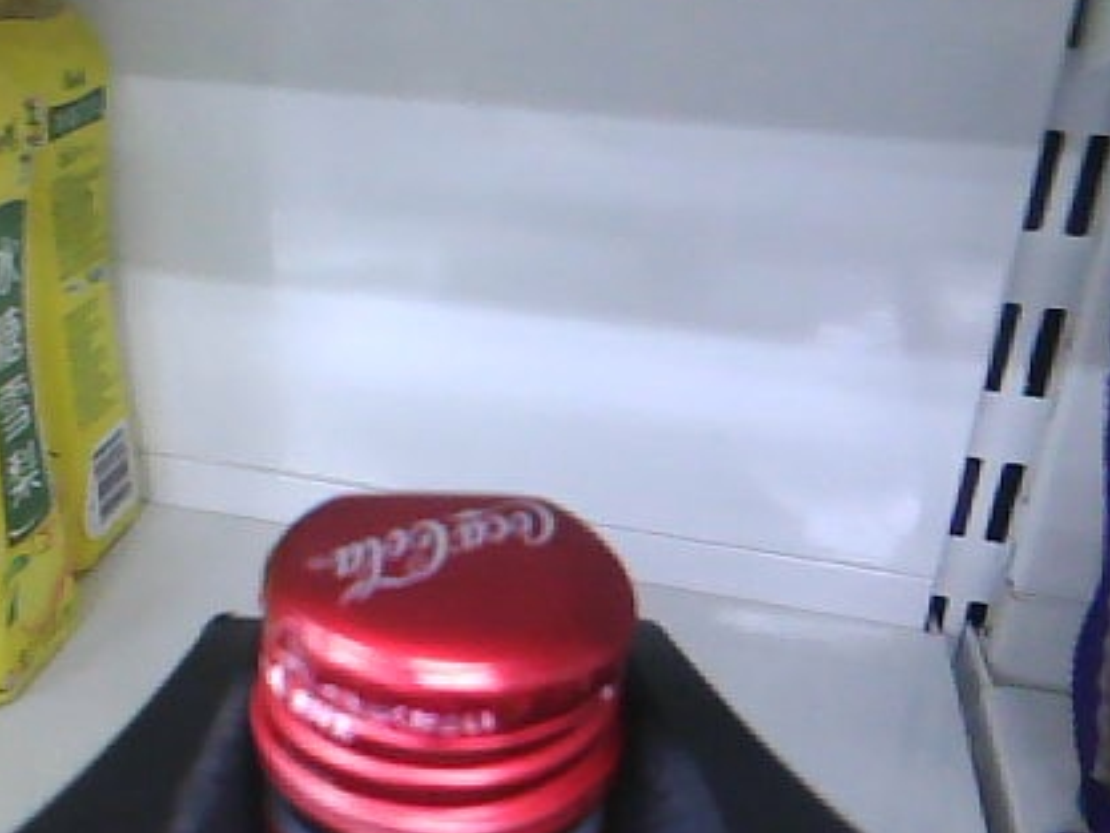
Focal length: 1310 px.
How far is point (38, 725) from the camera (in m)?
0.359
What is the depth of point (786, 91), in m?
0.358
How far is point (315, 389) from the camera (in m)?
0.434
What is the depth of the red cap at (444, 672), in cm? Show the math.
Real size ≈ 2.5 cm
Endpoints: (263, 656), (618, 689)
Apparent size = √((618 - 263)² + (689 - 656)²) = 357 px
Distance = focal length × real size / apparent size = 1310 × 2.5 / 357 = 9.2 cm
